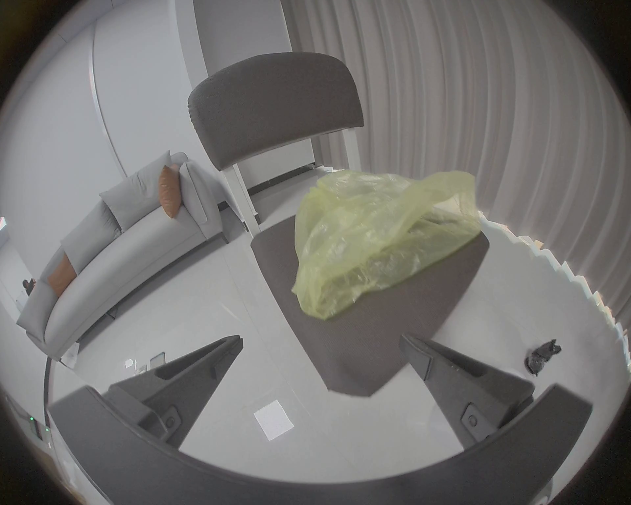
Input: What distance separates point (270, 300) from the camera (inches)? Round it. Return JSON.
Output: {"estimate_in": 30}
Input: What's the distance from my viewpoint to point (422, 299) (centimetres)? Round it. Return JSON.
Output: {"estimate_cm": 20}
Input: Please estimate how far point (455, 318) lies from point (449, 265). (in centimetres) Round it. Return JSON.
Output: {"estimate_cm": 53}
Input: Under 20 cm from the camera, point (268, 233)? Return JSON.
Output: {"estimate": false}
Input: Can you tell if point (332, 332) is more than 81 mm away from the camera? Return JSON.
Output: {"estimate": true}
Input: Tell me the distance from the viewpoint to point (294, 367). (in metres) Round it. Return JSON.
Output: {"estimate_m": 0.54}
